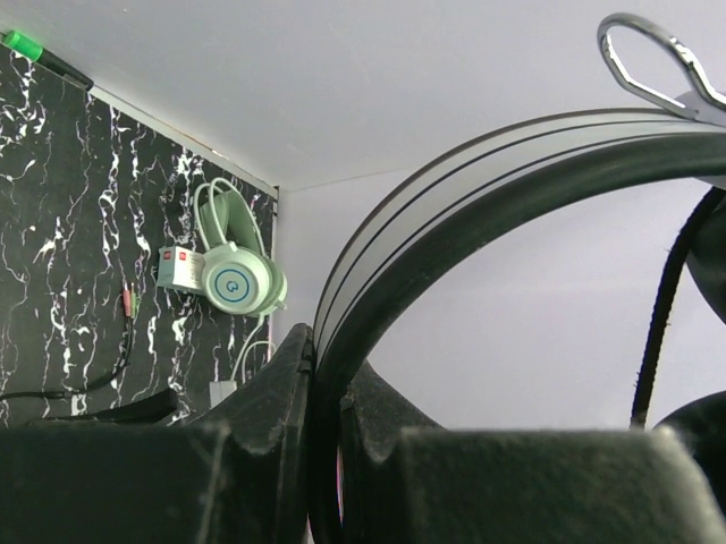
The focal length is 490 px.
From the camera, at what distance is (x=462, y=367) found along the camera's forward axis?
84.3 cm

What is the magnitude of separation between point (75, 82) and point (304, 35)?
11.61 inches

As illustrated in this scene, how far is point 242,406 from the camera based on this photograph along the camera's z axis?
8.3 centimetres

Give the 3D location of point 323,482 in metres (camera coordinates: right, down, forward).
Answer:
(-0.007, 0.039, 0.090)

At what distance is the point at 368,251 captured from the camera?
103 mm

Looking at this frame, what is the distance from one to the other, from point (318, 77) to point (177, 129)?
0.824ft

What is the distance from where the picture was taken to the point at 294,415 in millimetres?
80

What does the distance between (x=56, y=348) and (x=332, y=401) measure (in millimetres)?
570

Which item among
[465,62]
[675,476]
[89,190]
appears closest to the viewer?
[675,476]

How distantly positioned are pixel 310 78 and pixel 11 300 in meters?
0.45

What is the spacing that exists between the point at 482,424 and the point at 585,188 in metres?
0.79

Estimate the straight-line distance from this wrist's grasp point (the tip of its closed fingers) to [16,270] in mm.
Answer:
511

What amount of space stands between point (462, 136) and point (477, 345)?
0.35 metres

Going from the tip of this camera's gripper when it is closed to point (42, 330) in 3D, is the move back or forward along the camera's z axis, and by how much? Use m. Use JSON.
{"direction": "forward", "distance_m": 0.378}

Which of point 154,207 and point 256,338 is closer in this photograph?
point 154,207

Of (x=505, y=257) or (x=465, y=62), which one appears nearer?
(x=465, y=62)

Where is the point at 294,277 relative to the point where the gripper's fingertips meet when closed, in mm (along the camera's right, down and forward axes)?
(-130, -9, 854)

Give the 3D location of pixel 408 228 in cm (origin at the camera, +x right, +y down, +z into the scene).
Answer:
(0.9, -0.8, 9.6)

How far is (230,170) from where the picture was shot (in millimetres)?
878

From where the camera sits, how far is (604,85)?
27.59 inches

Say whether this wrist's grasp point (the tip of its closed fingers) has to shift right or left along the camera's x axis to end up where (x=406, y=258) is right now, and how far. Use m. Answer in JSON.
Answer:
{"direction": "right", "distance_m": 0.020}

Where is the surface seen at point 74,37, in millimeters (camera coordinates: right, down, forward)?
(-339, -275, 552)

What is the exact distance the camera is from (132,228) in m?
0.66

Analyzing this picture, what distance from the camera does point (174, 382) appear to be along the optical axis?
701 millimetres

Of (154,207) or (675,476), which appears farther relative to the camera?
(154,207)

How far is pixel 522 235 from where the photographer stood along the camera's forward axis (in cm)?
84.7

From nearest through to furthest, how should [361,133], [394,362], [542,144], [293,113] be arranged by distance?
[542,144], [293,113], [361,133], [394,362]
